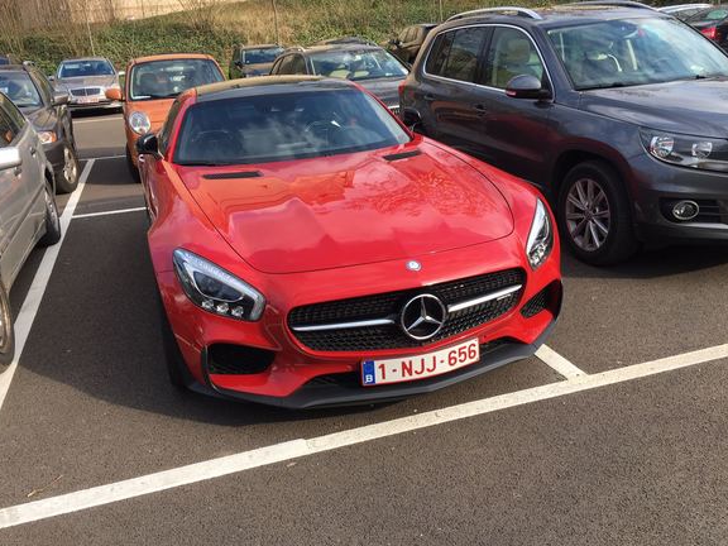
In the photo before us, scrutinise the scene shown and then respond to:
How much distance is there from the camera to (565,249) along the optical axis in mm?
5566

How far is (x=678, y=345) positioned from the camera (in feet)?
12.9

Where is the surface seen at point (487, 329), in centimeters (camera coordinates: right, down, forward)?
(58, 27, 333)

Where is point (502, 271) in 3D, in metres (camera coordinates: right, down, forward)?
(0.65, -0.01, 3.32)

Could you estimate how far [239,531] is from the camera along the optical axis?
8.93 feet

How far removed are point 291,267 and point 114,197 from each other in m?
6.47

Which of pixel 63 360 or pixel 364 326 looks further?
pixel 63 360

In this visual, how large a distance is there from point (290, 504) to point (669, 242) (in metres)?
3.22

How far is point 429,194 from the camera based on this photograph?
3773mm

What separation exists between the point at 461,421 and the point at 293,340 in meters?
0.92

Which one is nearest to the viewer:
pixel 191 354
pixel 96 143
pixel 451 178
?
pixel 191 354

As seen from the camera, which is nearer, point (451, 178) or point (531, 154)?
point (451, 178)

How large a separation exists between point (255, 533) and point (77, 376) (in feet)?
6.15

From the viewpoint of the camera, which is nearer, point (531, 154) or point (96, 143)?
point (531, 154)

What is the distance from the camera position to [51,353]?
4404 millimetres

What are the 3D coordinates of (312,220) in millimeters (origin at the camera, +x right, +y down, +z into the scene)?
(-254, -261, 3505)

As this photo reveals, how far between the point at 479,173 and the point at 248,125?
1.60 meters

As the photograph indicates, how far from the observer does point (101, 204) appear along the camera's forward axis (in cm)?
856

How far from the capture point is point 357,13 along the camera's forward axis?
109 feet

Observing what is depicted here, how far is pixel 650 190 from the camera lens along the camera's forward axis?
463cm

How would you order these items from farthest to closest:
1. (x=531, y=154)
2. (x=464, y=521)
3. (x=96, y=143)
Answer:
(x=96, y=143), (x=531, y=154), (x=464, y=521)

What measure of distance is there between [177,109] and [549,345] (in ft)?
10.4

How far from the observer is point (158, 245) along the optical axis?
349cm
